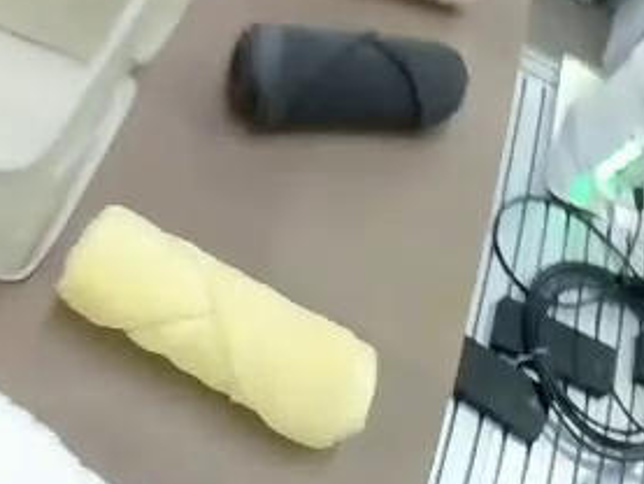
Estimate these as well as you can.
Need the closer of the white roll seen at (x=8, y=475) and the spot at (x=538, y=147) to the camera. the white roll seen at (x=8, y=475)
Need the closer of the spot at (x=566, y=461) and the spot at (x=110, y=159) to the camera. the spot at (x=110, y=159)
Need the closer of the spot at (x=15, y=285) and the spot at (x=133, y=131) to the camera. the spot at (x=15, y=285)
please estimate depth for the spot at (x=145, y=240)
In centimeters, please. 54.7 cm
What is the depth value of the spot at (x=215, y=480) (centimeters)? 55.9 cm
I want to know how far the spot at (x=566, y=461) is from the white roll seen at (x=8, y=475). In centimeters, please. 58.7 cm
